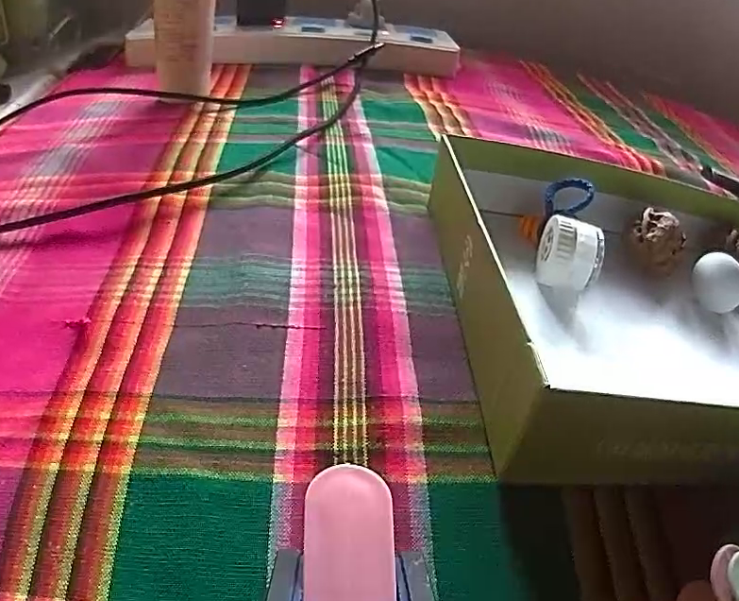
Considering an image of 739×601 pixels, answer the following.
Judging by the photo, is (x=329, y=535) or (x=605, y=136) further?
(x=605, y=136)

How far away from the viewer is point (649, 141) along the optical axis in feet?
1.359

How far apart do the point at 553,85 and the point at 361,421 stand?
1.425 feet

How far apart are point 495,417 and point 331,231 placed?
11.0cm

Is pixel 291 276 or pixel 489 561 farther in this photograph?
pixel 291 276

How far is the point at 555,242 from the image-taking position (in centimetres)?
20.1

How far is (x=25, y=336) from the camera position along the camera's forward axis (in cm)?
16.7

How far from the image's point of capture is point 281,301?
0.192 meters

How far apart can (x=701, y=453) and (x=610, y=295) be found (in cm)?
9.4

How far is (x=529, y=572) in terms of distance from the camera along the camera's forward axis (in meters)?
0.126

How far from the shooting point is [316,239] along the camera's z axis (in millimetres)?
225

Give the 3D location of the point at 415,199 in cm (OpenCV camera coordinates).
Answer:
(2.1, -4.5, 25.7)

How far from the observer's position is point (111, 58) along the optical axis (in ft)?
1.412

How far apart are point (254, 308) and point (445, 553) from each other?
0.327ft

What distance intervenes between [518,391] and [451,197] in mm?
98

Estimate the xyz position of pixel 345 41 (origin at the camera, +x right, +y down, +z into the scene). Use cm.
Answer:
(-1.6, -19.8, 41.1)

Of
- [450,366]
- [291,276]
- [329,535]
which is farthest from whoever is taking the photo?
[291,276]

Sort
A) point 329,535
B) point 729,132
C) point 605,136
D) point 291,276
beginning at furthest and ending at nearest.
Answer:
1. point 729,132
2. point 605,136
3. point 291,276
4. point 329,535

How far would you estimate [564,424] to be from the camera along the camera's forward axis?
0.127m

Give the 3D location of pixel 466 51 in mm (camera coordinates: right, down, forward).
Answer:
(95, -249, 532)

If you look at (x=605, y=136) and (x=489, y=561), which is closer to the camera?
(x=489, y=561)

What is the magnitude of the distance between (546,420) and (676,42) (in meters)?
0.654

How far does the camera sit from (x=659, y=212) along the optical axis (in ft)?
0.763
